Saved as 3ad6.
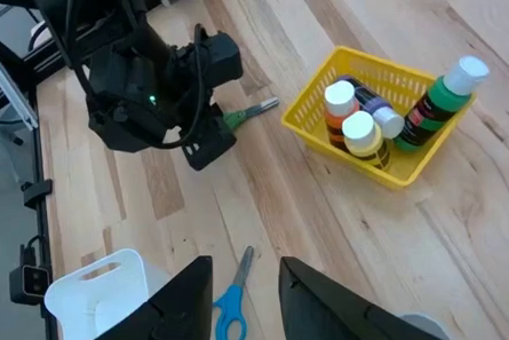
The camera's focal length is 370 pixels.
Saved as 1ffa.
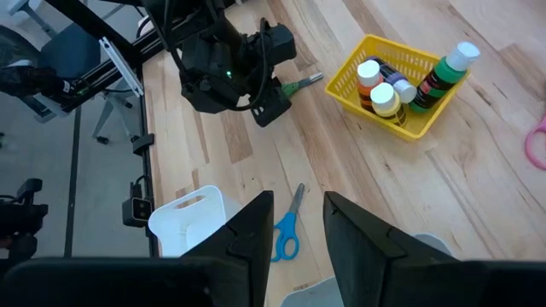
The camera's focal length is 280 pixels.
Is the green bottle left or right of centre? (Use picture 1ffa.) right
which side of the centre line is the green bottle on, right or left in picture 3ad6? right
